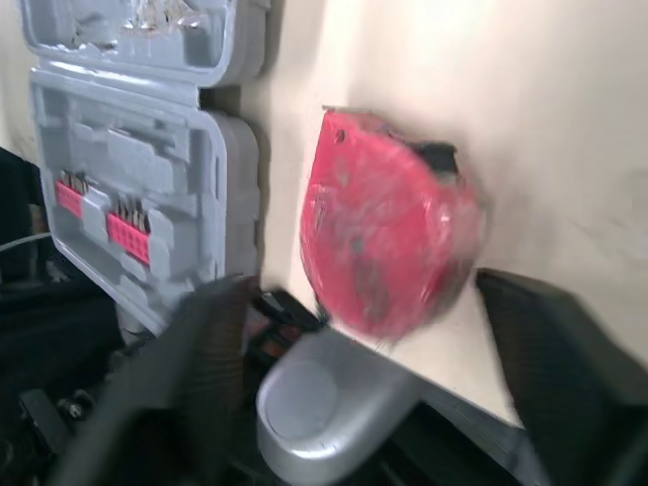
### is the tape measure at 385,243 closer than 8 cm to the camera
no

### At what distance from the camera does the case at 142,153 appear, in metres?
Roughly 0.190 m.

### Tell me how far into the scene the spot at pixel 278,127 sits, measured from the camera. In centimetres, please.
Close to 15.3 cm.

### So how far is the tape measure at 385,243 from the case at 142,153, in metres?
Straight line: 0.143 m.

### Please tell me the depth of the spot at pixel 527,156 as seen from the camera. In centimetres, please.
About 10.1 cm.

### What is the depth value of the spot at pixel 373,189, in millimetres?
It's roughly 105 mm from the lens.

